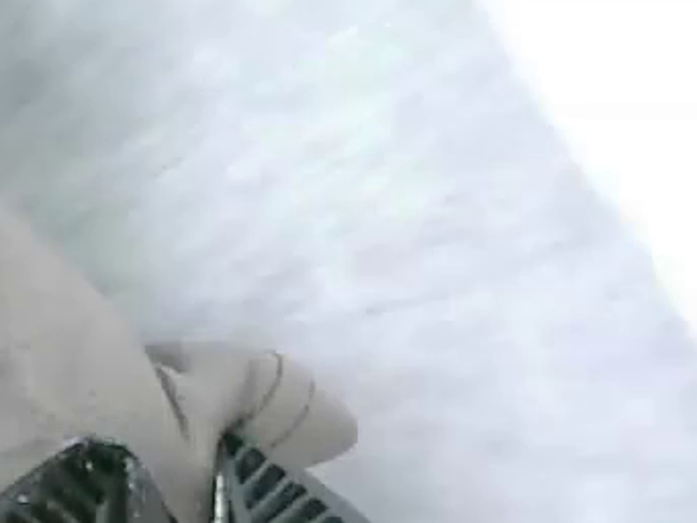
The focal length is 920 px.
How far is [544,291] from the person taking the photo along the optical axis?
1.474ft

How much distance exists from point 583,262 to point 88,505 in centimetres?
38.5

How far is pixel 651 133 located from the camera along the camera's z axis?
1.591 feet

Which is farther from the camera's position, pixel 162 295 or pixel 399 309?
pixel 399 309

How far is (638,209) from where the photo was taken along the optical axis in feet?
1.592

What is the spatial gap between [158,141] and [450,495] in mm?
198

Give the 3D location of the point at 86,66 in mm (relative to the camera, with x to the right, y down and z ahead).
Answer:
(-100, -75, 349)

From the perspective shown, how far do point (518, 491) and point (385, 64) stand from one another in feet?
0.662

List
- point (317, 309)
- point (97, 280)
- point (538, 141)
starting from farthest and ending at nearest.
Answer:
point (538, 141) → point (317, 309) → point (97, 280)

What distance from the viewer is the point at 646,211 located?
48.8 cm

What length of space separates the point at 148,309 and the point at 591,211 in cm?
23.4

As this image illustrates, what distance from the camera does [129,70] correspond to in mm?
357

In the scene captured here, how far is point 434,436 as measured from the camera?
1.340ft

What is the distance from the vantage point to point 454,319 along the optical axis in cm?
42.2

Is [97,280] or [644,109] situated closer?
[97,280]

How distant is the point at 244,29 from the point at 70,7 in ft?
0.239

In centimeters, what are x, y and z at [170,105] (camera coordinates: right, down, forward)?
(-7.1, -6.2, 36.4)

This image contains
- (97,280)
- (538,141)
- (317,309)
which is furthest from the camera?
(538,141)

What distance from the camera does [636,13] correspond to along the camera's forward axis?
0.466 metres

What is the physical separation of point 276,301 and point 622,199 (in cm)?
20.0

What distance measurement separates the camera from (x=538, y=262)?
45.0cm

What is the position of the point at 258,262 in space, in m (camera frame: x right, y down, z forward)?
(-0.037, 0.000, 0.376)

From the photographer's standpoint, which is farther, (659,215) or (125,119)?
(659,215)
